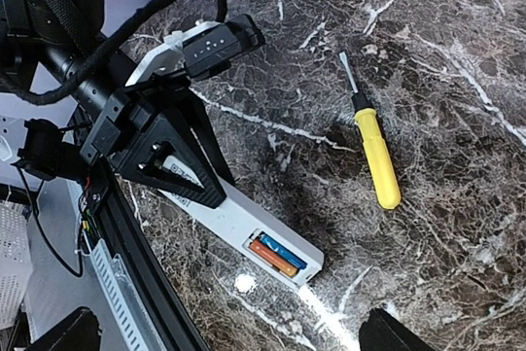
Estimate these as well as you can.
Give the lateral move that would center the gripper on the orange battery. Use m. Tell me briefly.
Around 0.020 metres to the right.
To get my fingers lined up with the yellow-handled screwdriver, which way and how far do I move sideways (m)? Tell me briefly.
Best guess: 0.112 metres to the right.
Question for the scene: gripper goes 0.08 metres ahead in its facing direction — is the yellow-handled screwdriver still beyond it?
yes
